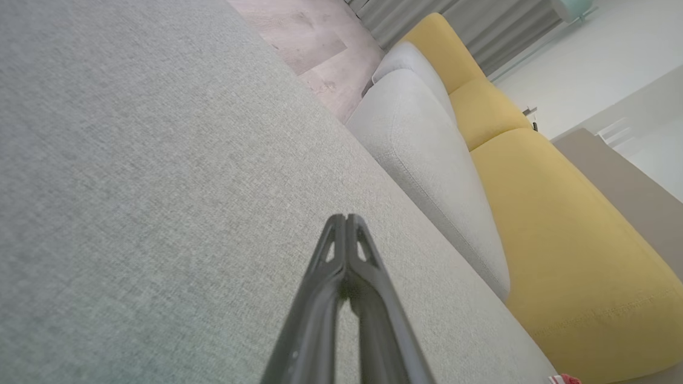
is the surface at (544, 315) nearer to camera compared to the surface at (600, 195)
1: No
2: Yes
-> 2
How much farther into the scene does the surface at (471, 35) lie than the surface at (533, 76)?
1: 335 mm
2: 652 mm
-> 2
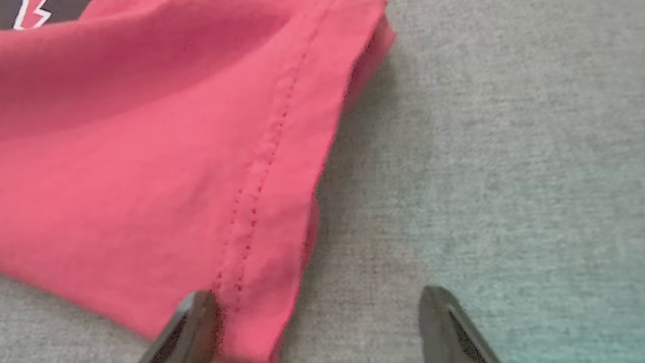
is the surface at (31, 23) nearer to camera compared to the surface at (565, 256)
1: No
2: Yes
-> 1
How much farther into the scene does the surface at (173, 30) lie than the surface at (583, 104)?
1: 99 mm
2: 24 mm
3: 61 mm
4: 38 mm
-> 2
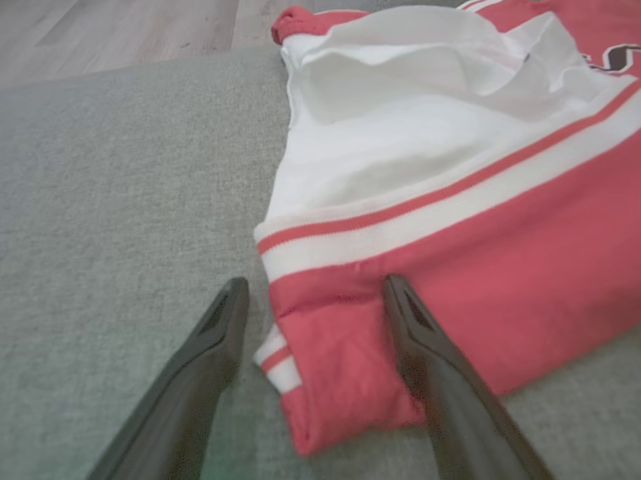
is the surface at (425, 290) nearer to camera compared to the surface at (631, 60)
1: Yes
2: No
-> 1
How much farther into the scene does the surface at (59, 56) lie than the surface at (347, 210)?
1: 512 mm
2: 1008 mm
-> 2
